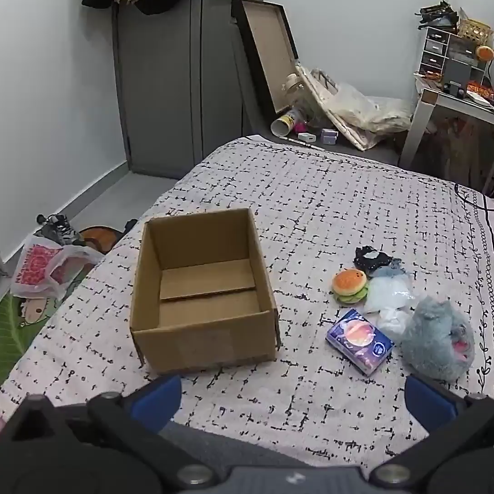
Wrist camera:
Measuring each object's horizontal distance from the right edge of the image, which is farther, the blue tissue pack at 352,334 or the grey-blue fluffy plush at 438,343? the blue tissue pack
Which way should the blue tissue pack at 352,334 be pushed to move it toward the nearest side edge of the photo, left or right? right
